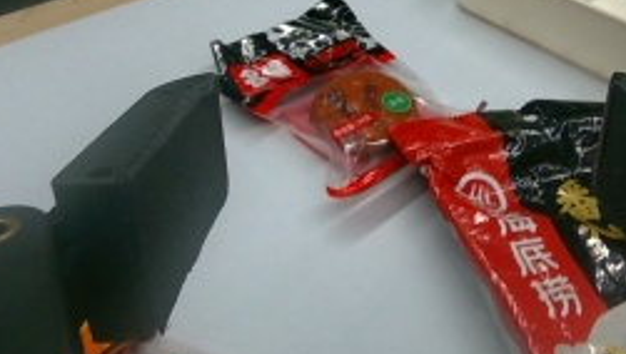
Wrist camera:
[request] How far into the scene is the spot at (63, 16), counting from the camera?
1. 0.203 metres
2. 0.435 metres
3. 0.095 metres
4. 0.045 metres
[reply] 2
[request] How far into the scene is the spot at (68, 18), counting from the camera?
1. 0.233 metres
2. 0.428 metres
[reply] 2
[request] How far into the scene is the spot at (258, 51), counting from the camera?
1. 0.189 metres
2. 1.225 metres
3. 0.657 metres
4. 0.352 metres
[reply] 4
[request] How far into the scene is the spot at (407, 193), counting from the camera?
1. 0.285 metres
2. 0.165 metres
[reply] 1
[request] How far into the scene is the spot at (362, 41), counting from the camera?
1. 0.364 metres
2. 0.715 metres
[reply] 1
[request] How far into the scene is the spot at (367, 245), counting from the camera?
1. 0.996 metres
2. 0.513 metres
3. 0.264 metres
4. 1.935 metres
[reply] 3
